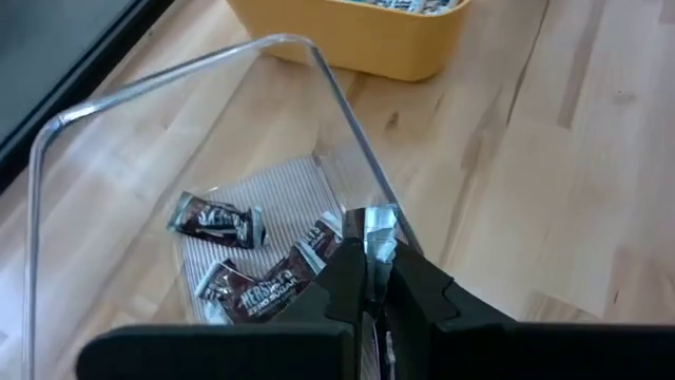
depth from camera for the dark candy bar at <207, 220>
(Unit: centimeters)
24.0 centimeters.

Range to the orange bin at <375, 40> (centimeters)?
24.6 centimeters.

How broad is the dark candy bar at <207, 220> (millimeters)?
29 millimeters.

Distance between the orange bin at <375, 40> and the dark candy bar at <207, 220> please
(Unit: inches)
6.9 inches.

